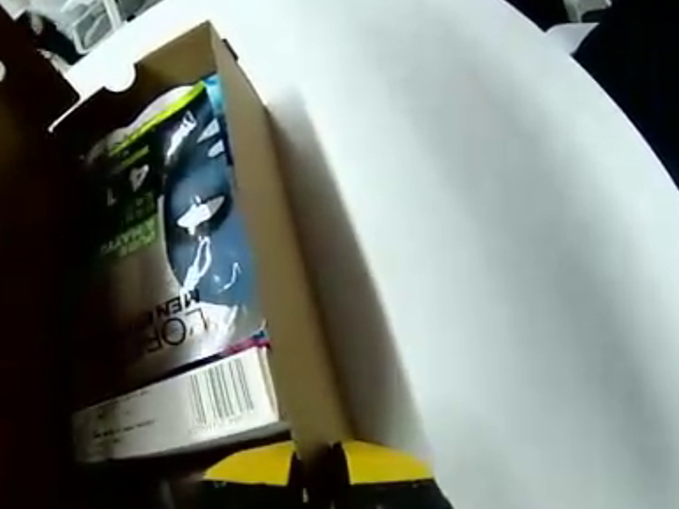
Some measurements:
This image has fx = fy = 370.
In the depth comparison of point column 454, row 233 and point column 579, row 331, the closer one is point column 579, row 331.
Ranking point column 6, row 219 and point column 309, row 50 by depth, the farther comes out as point column 309, row 50.
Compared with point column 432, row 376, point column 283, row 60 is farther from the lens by 131 millimetres.
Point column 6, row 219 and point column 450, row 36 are 364 millimetres apart.
